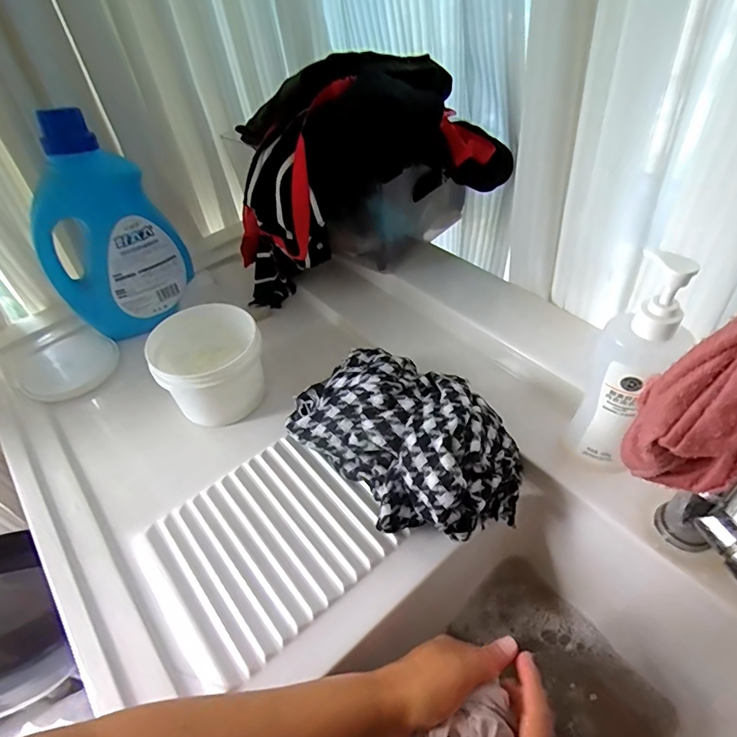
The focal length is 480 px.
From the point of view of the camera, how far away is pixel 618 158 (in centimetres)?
43.0

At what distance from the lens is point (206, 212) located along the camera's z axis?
32.24 inches

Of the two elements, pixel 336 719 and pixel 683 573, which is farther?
pixel 683 573

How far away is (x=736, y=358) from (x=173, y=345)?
1.753 feet

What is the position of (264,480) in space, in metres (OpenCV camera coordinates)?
(-0.117, 0.126, 0.541)

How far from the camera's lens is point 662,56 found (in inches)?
14.64

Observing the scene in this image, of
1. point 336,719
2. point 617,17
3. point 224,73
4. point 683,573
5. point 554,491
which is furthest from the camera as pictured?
point 224,73

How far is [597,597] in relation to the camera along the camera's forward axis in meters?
0.504

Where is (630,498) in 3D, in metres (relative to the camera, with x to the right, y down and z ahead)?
(0.250, 0.125, 0.458)

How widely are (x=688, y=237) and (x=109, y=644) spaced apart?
81.8 centimetres

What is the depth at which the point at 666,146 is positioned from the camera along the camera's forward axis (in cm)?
40.9

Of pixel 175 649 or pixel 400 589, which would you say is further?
pixel 175 649

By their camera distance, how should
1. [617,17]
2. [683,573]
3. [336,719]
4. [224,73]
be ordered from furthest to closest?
1. [224,73]
2. [683,573]
3. [617,17]
4. [336,719]

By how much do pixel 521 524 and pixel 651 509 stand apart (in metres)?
0.132

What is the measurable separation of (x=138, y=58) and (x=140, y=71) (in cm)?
1.8

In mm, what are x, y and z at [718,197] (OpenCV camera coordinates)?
(285, -139, 391)

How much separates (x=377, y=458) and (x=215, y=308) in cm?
27.0

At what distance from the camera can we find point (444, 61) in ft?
2.112

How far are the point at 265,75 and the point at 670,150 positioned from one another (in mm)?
611

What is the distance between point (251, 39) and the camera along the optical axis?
729 mm

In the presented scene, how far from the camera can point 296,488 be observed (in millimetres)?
555

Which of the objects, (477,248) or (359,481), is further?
(477,248)

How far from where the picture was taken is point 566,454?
48.5 cm
